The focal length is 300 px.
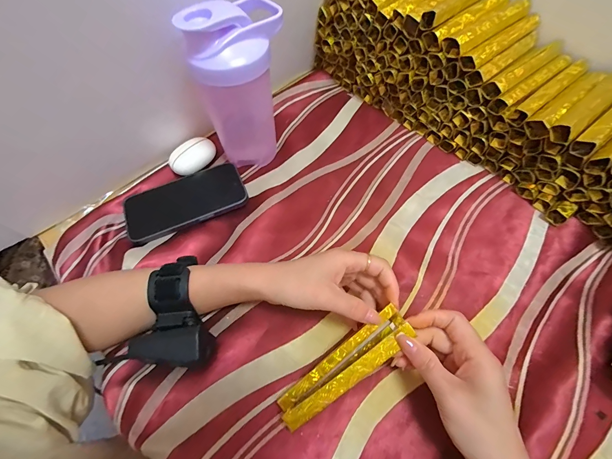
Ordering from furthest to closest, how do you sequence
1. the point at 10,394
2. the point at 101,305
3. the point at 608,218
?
the point at 608,218 > the point at 101,305 > the point at 10,394

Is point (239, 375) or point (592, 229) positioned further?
point (592, 229)

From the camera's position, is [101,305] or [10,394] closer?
[10,394]

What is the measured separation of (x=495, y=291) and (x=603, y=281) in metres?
0.125

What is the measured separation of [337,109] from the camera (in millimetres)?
467

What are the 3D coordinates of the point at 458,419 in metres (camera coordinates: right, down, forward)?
(0.109, 0.135, 0.213)

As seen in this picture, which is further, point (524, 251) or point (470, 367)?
point (524, 251)

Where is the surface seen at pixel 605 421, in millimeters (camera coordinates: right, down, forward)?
(253, 162, 254)

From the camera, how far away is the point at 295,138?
0.433 m

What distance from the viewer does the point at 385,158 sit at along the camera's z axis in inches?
16.37

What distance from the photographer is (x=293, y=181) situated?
1.309 feet

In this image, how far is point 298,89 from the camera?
47.5 centimetres

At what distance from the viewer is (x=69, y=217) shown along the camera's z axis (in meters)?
0.375

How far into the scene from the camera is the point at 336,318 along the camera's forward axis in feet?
1.005

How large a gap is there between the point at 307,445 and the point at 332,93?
0.465 metres

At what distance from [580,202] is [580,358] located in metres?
0.175

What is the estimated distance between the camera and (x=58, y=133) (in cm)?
30.5

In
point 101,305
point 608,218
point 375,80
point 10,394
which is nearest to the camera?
point 10,394

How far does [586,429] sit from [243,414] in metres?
0.290

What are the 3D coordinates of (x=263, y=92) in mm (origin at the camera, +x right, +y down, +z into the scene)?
(-48, -153, 337)

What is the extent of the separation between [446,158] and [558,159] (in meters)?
0.120

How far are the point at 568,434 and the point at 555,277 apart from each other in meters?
0.151

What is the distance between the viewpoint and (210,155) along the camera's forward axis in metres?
0.410
